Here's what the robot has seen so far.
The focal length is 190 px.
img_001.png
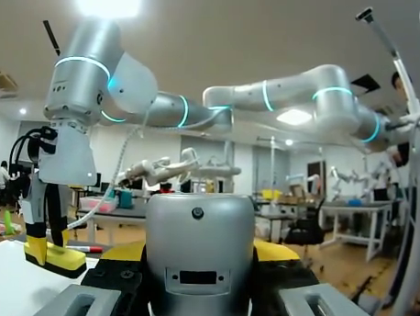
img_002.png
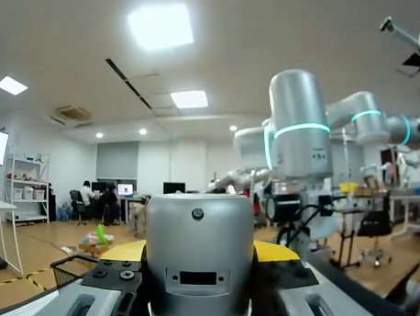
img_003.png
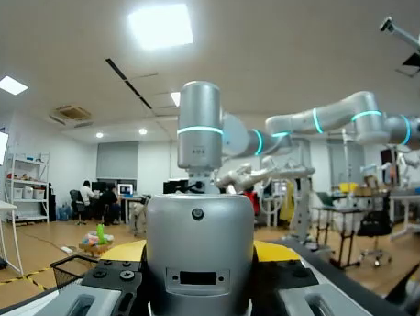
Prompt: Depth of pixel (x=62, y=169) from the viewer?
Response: 413 centimetres

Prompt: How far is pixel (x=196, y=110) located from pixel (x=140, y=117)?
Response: 417 centimetres

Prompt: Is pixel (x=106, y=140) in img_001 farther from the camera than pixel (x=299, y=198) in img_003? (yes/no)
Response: Yes

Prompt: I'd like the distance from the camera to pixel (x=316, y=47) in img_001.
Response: 187 centimetres

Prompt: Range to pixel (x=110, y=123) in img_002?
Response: 419 centimetres

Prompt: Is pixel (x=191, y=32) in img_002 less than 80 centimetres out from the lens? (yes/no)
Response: No

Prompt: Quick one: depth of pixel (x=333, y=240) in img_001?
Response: 273 centimetres

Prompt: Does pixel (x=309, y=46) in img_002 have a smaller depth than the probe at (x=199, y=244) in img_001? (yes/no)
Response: No

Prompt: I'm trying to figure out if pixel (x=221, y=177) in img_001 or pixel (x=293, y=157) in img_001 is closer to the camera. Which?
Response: Pixel (x=221, y=177) in img_001

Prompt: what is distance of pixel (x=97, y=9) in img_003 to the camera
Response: 125 centimetres

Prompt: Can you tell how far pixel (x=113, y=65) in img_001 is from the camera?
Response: 26 centimetres

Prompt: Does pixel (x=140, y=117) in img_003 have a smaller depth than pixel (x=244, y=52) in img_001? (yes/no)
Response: No

